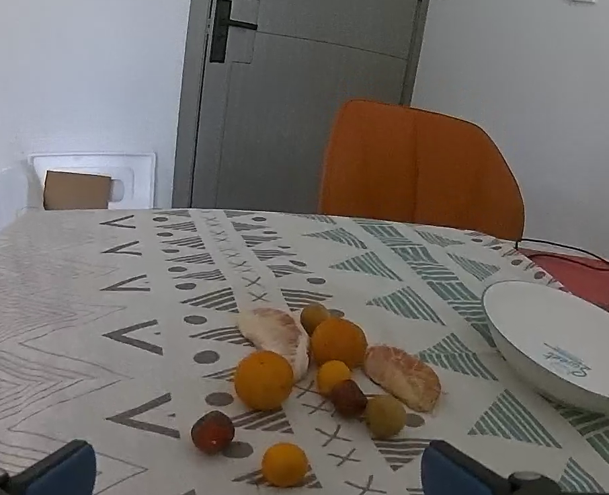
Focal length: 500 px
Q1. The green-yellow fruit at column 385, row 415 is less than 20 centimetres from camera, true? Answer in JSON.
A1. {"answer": false}

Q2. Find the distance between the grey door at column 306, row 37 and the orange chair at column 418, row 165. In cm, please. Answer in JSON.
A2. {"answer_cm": 97.6}

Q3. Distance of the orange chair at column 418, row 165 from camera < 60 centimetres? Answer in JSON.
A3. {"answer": false}

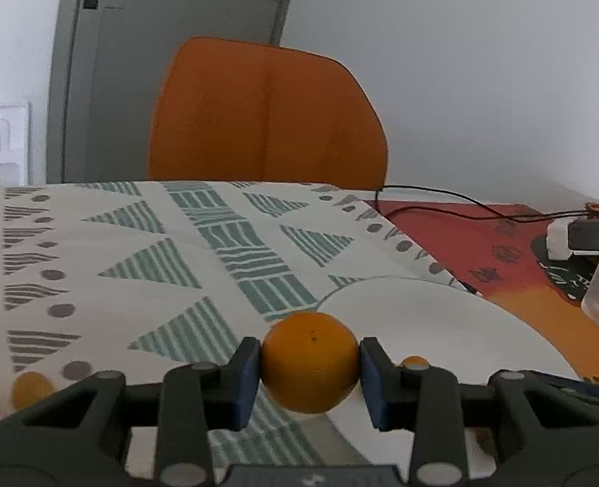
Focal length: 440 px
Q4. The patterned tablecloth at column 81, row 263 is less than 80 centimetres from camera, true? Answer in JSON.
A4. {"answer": true}

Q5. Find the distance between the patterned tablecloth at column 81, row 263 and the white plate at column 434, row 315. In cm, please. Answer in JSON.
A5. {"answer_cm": 28.0}

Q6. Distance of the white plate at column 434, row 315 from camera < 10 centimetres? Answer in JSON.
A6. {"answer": false}

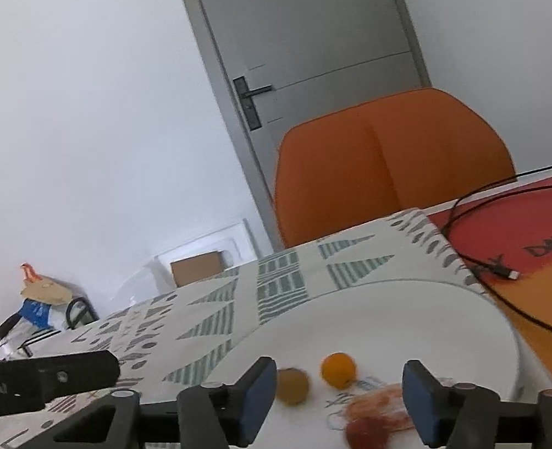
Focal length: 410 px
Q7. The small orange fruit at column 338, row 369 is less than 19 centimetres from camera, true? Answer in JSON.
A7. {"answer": false}

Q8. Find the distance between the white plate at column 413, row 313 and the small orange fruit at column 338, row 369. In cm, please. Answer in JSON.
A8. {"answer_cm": 7.0}

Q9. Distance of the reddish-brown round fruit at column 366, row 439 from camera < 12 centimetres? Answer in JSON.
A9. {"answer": false}

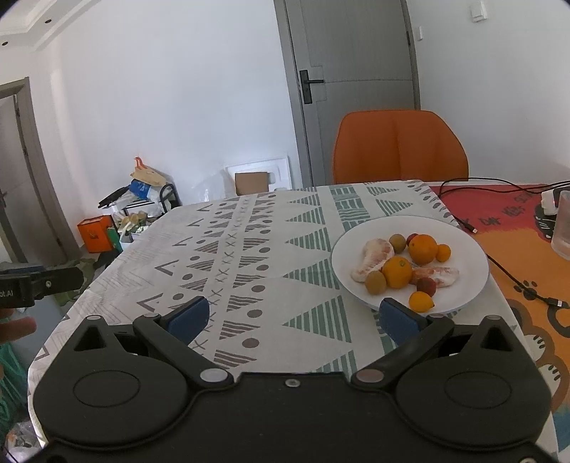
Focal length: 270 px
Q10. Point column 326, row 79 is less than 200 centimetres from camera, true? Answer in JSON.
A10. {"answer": true}

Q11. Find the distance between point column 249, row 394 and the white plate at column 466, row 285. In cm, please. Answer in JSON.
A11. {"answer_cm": 30.7}

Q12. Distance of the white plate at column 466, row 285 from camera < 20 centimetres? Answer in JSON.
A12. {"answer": false}

